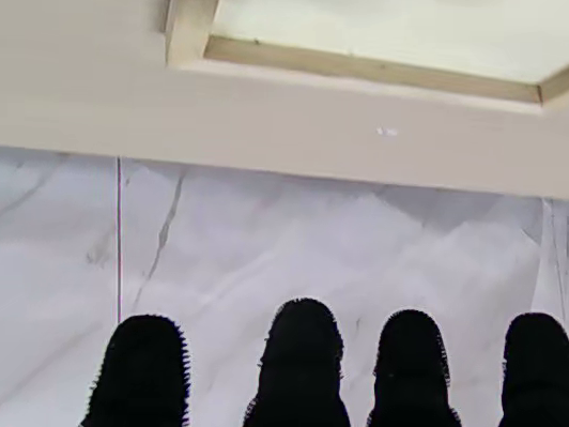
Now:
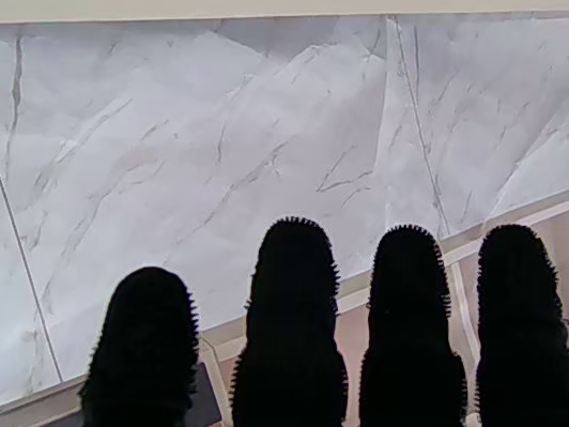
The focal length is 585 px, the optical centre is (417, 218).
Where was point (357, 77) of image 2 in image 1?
[510, 260]
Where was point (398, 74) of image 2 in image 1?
[550, 261]
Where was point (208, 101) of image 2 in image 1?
[356, 267]
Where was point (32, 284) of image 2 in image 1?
out of view
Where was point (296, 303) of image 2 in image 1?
on the gripper
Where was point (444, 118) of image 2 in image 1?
out of view
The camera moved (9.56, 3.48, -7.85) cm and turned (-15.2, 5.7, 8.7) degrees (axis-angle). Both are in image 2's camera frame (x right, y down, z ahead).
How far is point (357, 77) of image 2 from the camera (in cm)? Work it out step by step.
Match in image 1: (510, 260)
Lens distortion: small
With the camera's turn undone = (510, 260) rotated by (15.2, -5.7, -8.7) degrees = (446, 94)
Parallax in x = 446 - 357 = 89 px
Pixels from centre = 446 - 417 = 29 px
Depth = (focal length * move right - pixels from centre * move ahead) / parallax = (585 * 9.56 - 29 * (-7.85)) / 89 = (5592.6 - (-227.65)) / 89 = 5820.25 / 89 = 65.4 cm
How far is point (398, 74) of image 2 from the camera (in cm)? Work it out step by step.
Match in image 1: (550, 261)
Lens distortion: small
With the camera's turn undone = (550, 261) rotated by (15.2, -5.7, -8.7) degrees = (485, 89)
Parallax in x = 485 - 398 = 87 px
Pixels from centre = 485 - 417 = 68 px
Depth = (focal length * move right - pixels from centre * move ahead) / parallax = (585 * 9.56 - 68 * (-7.85)) / 87 = (5592.6 - (-533.8)) / 87 = 6126.4 / 87 = 70.4 cm
